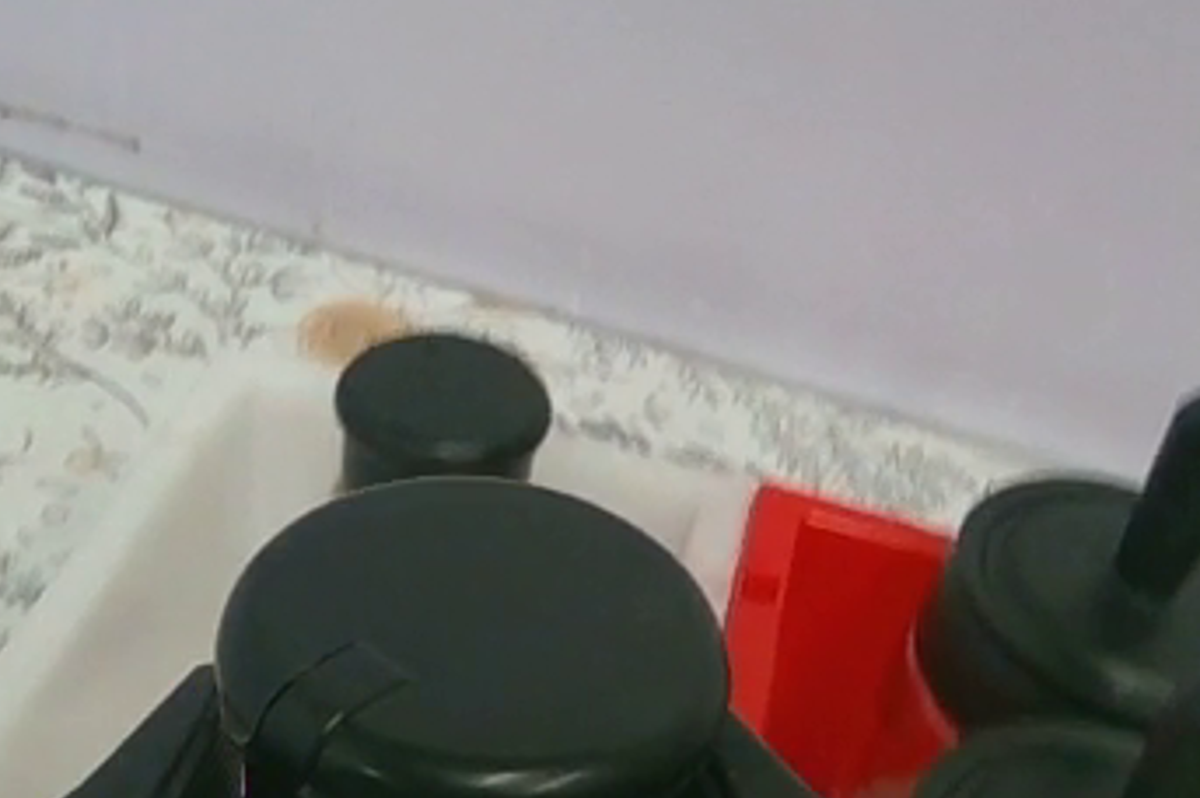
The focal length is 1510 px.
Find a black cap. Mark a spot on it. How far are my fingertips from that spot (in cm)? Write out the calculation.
Where the fingertips would meet: at (461, 716), depth ~ 14.9 cm
Black cap: at (470, 642), depth ~ 11.8 cm
Forward = object depth - fingertip depth = 11.8 - 14.9 = -3.1 cm
Right of the fingertips ~ 0.1 cm
Down from the fingertips ~ -1.0 cm
Straight-line distance = sqrt(forward**2 + right**2 + down**2) = sqrt((-3.1)**2 + 0.1**2 + (-1.0)**2) = 3.3 cm
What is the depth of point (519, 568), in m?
0.127
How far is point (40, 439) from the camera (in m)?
0.426
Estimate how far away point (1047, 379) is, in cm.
47.8
